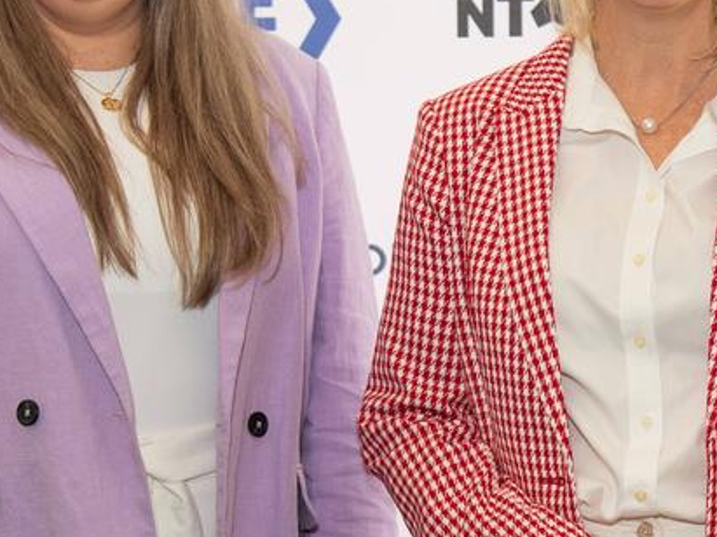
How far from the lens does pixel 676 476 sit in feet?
6.59

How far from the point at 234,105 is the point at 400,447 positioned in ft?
1.71

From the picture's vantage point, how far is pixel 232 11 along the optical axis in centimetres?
243

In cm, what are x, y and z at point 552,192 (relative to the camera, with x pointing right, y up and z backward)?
(23, 9, -212)

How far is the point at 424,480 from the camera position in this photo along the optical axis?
2108mm

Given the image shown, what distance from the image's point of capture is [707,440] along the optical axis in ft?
6.52

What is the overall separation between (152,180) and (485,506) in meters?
0.62

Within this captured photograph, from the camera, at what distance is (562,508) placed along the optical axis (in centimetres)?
202

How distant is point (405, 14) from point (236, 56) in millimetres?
1578

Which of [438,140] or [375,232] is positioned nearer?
[438,140]

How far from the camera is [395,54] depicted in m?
3.94

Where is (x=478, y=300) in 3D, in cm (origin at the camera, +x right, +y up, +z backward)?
(14, -4, -210)

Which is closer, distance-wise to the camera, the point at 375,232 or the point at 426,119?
the point at 426,119

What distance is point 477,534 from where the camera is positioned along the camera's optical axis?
2012 mm

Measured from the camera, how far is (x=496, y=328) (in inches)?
81.6

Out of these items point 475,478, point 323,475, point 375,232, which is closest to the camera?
point 475,478

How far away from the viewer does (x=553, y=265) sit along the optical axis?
2089 mm

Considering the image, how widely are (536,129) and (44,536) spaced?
0.76m

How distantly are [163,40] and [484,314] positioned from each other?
610 mm

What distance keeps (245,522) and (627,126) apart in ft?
2.28

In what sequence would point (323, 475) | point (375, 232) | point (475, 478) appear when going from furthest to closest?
point (375, 232), point (323, 475), point (475, 478)

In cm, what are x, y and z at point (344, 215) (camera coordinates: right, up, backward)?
(-2, 8, -251)
